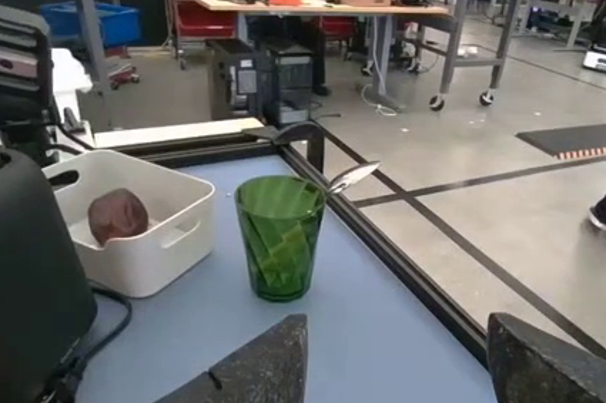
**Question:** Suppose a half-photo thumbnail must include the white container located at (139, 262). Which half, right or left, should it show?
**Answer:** Left

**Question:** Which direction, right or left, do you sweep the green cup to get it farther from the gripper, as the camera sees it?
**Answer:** Left

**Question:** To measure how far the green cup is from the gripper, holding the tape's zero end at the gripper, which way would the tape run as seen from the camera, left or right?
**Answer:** Left

